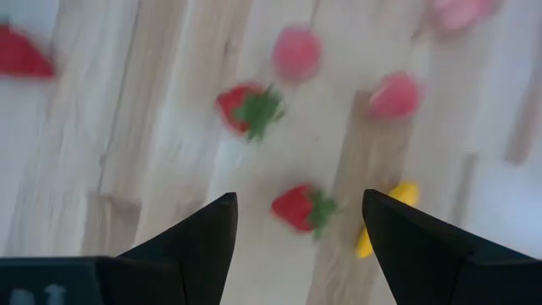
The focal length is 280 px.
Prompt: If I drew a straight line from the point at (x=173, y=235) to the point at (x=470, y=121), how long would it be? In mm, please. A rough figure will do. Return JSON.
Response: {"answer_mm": 218}

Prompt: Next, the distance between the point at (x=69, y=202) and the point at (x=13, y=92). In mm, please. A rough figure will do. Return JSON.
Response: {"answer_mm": 86}

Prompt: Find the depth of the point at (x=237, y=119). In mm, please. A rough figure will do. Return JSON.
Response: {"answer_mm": 169}

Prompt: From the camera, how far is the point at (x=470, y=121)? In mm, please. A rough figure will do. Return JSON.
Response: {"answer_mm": 199}

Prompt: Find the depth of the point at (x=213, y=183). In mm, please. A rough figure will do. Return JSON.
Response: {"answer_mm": 195}

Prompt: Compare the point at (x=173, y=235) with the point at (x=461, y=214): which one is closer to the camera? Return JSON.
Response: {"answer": "point at (x=173, y=235)"}

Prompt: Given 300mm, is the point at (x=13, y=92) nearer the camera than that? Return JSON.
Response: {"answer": true}

